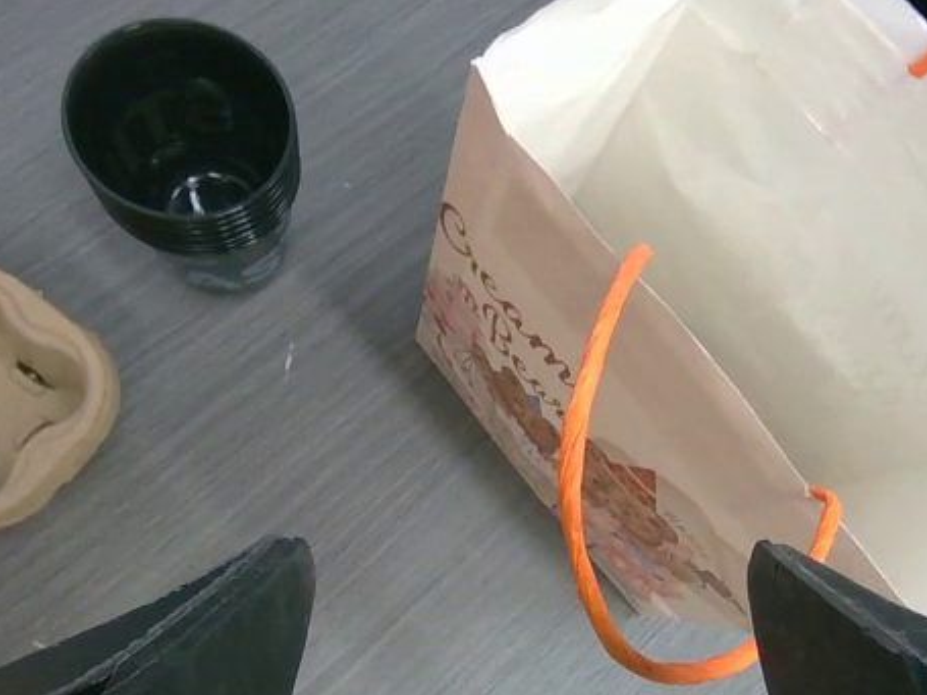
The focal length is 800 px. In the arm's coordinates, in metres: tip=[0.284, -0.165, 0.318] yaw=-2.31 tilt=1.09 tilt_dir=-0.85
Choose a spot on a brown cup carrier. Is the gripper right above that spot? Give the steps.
Brown cup carrier: at (3, 388)
Going straight down, the gripper lands at: (419, 593)
Error right in the image ≈ -0.208 m
Error up in the image ≈ 0.097 m
Image right, in the arm's axes = (cos(yaw), sin(yaw)) = (cos(-2.31), sin(-2.31)) = (-0.674, -0.739)
Image up, in the arm's axes = (-sin(yaw), cos(yaw)) = (0.739, -0.674)
Move = error right · image right + error up · image up = -0.208 · (-0.674, -0.739) + 0.097 · (0.739, -0.674) = (0.212, 0.088) m
Goal = tip + move = (0.284, -0.165) + (0.212, 0.088) = (0.496, -0.077) m
Length of the move = √(0.212² + 0.088²) = 0.230 m
Lined up (within 0.02 m)? 0.230 ≥ 0.02, so no
